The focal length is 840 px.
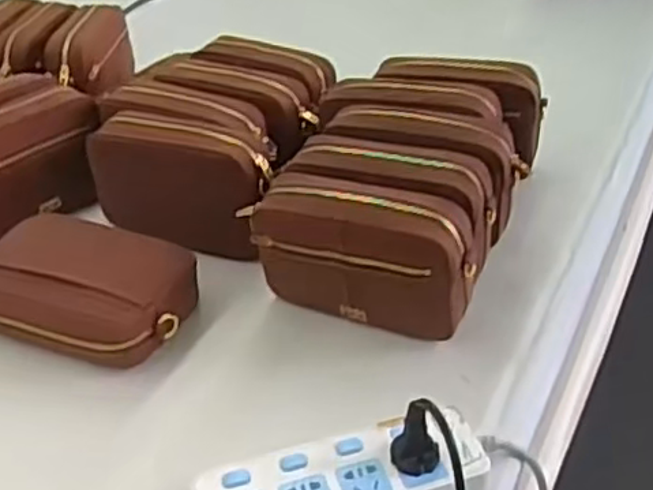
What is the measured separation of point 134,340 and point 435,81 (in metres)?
0.401

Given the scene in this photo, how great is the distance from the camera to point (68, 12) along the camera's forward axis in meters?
1.091

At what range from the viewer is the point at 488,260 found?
2.610ft

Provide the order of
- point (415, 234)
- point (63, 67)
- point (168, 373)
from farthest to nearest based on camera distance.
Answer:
1. point (63, 67)
2. point (168, 373)
3. point (415, 234)

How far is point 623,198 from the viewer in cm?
89.8

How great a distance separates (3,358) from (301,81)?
408 millimetres

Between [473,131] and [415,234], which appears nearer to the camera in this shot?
[415,234]

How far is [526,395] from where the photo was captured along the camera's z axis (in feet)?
2.196

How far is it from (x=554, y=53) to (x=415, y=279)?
63.5cm

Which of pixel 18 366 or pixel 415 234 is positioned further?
pixel 18 366

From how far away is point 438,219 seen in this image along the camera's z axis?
66.3cm

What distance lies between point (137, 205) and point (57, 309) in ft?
0.514

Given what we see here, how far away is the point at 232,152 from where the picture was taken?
78.9cm

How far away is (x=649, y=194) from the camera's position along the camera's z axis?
102.5 cm

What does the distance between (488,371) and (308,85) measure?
0.384 metres

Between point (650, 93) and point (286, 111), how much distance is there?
19.75 inches

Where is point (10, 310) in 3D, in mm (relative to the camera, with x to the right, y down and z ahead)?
(-276, 57, 749)

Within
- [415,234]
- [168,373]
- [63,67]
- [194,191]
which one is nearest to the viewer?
[415,234]

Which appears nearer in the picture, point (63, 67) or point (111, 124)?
point (111, 124)

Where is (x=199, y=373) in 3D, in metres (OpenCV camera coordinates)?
(-0.109, 0.110, 0.729)

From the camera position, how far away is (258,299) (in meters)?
0.783

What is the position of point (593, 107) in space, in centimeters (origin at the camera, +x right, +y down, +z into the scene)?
(32.9, -17.0, 102.6)

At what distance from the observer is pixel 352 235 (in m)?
0.676
